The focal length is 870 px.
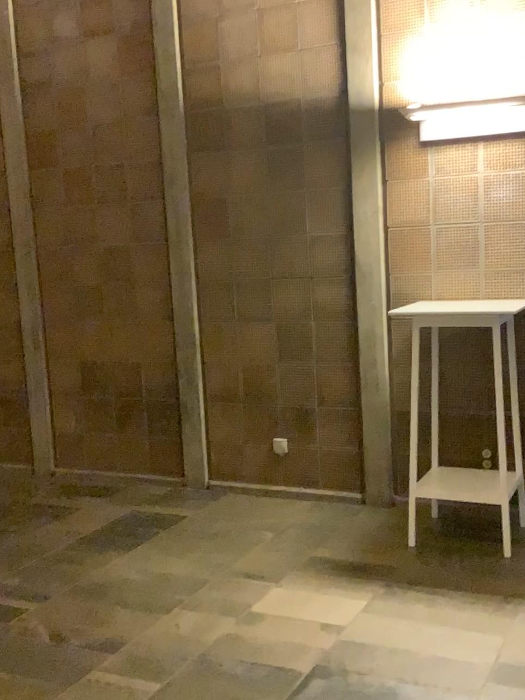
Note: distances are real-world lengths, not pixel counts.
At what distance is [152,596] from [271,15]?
3189mm

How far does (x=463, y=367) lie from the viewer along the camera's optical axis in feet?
14.9

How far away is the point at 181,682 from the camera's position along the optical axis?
3096mm

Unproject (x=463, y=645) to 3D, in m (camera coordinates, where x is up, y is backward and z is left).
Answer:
(-1.11, -3.24, -0.75)

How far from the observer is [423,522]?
4.61 metres

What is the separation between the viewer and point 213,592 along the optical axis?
387 cm

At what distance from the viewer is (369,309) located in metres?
4.81

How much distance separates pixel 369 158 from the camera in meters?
4.69

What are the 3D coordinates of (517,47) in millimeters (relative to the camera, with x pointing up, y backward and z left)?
(1510, -4289, -1271)

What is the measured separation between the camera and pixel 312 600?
12.2 ft

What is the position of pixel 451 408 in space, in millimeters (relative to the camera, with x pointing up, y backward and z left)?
(-309, -4600, -1005)

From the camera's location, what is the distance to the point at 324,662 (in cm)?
318

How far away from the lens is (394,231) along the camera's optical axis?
4698 mm

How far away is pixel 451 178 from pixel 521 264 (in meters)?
0.58
